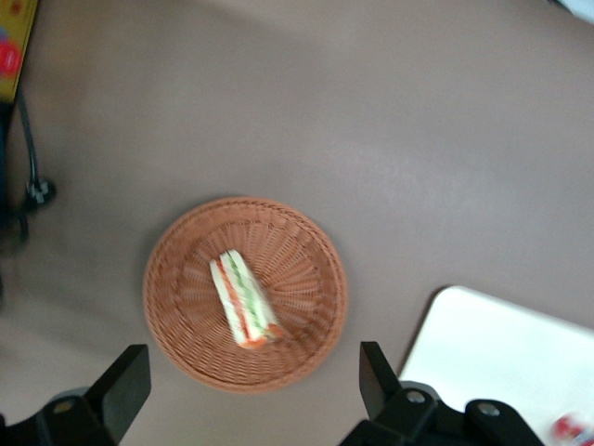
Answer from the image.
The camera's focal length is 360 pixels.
Query: Judging by the image, how wide do you think the basket at <306, 345> is?
Result: 0.29 m
Query: I'd like to know the distance between the sandwich at <244, 300> and the basket at <306, 345>.
Result: 0.14 m
Query: Determine the physical width of the sandwich at <244, 300>.
Result: 0.06 m
